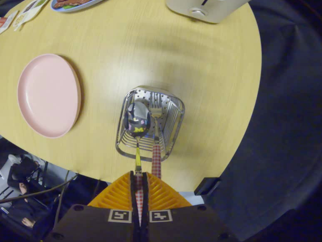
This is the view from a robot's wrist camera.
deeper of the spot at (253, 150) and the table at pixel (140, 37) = spot at (253, 150)
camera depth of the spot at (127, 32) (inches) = 8.0
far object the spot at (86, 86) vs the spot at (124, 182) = spot at (86, 86)
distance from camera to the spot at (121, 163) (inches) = 11.7
